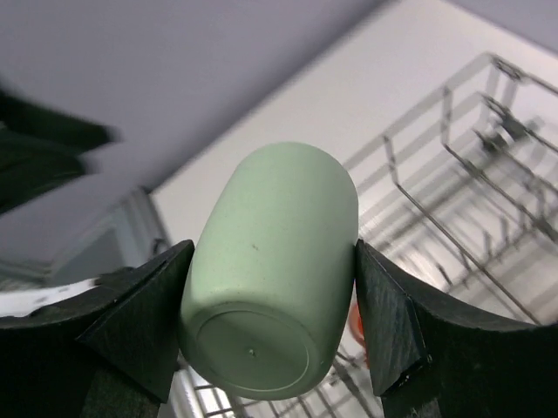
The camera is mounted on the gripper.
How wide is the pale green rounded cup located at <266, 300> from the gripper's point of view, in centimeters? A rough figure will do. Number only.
6
